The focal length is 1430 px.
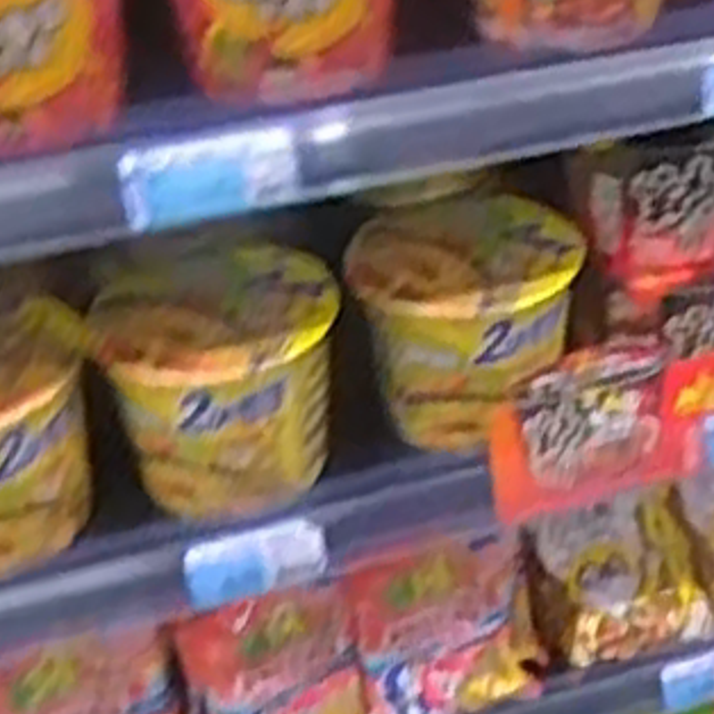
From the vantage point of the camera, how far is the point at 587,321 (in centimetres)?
87.7

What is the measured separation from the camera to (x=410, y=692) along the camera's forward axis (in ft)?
3.17

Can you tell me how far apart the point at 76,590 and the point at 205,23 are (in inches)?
13.46

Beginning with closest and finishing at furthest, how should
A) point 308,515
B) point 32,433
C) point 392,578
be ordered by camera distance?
point 32,433 < point 308,515 < point 392,578

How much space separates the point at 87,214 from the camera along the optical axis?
2.257ft

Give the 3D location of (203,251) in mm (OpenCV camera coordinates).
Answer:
(-92, -64, 872)

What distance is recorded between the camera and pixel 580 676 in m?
0.98

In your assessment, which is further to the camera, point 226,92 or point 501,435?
point 501,435

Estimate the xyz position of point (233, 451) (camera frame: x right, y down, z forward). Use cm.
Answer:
(-6.9, 5.3, 80.7)

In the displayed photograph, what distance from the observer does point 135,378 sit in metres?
0.78

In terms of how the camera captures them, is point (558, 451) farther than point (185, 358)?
Yes

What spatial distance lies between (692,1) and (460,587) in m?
0.41

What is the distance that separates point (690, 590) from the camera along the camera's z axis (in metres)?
1.01

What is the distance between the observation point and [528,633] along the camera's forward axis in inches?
39.76

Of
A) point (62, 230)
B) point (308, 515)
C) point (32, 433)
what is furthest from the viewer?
point (308, 515)

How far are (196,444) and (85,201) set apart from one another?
0.18 m

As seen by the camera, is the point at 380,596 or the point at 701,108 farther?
the point at 380,596

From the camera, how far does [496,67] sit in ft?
2.40

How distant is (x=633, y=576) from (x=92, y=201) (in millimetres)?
504

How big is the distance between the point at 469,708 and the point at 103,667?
249 mm

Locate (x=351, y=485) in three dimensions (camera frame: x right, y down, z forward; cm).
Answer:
(-0.3, 7.6, 84.6)

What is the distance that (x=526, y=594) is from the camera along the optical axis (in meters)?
1.01

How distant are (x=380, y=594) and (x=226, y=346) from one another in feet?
0.78
